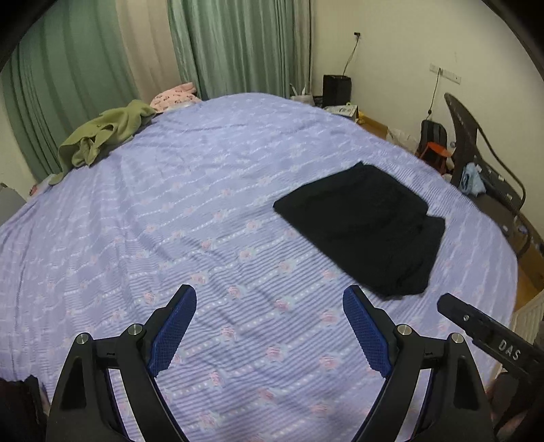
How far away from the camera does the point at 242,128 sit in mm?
684

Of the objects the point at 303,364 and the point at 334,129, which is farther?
the point at 334,129

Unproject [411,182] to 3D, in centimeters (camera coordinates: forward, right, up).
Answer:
(46.9, 39.0, 13.6)

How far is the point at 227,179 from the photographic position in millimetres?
461

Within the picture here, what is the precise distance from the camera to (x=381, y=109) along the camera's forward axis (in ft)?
5.828

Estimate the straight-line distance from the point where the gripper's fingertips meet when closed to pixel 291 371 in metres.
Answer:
0.158

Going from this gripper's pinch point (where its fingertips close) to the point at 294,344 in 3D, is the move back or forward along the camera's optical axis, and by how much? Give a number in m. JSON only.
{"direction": "forward", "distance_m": 0.103}

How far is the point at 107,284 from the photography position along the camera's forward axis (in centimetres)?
28.6

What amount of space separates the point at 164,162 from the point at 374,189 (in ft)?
1.879

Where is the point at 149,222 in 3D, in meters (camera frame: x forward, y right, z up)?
(0.380, -0.250, 0.019)

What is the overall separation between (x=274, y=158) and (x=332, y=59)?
7.864ft

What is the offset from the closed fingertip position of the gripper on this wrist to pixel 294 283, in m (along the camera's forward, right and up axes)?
(0.162, 0.035, -0.039)

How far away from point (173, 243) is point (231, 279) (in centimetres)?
13.2

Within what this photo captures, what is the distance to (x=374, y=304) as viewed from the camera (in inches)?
10.27

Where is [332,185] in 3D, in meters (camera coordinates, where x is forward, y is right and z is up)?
(0.414, 0.129, 0.095)

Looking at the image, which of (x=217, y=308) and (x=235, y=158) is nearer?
(x=217, y=308)

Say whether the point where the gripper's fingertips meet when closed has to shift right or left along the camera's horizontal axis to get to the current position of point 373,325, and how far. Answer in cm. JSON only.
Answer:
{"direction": "right", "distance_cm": 4.4}

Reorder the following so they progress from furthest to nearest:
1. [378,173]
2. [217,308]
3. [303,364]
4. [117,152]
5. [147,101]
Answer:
[147,101], [117,152], [378,173], [217,308], [303,364]

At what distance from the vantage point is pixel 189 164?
0.519 meters

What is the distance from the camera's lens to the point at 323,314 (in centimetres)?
25.9

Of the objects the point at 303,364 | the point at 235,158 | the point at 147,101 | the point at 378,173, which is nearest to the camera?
the point at 303,364

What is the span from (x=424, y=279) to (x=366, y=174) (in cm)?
27.5

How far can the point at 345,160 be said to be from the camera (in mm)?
521

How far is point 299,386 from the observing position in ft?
0.645

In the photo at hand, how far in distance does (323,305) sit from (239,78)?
7.108ft

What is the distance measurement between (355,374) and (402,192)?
380 millimetres

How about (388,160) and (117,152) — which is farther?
(117,152)
